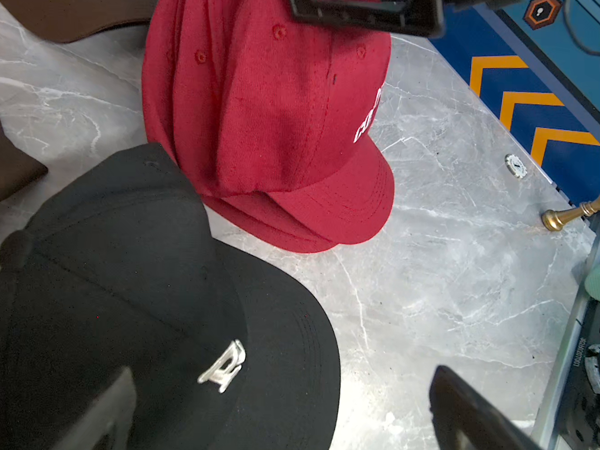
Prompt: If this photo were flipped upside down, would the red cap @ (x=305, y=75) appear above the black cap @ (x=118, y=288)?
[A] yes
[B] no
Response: B

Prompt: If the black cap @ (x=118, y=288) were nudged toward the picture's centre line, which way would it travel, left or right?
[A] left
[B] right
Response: B

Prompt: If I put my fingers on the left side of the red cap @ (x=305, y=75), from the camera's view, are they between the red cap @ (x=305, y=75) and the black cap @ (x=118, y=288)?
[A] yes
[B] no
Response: A

